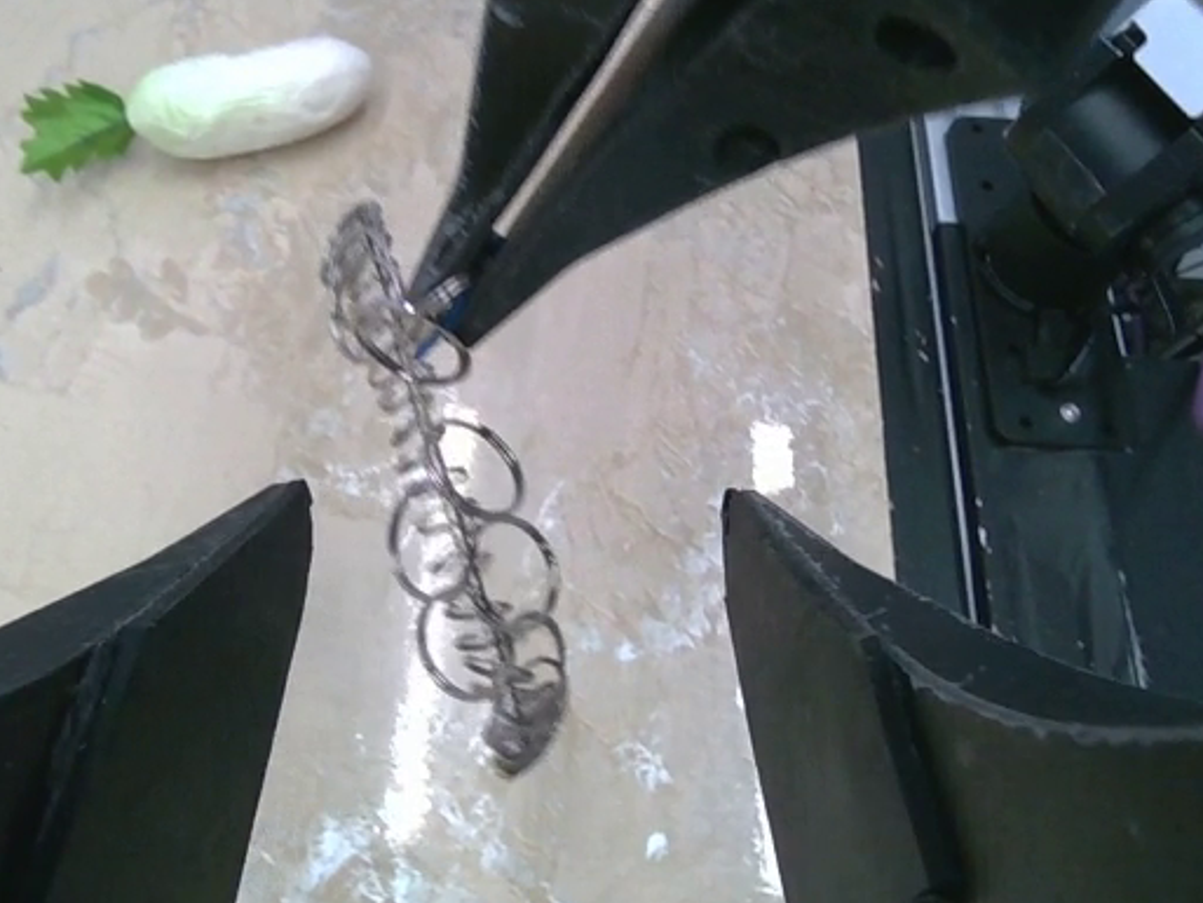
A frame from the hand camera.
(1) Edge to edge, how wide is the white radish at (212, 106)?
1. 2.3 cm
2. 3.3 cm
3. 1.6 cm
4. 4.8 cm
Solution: 4
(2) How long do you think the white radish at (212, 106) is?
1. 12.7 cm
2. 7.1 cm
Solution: 1
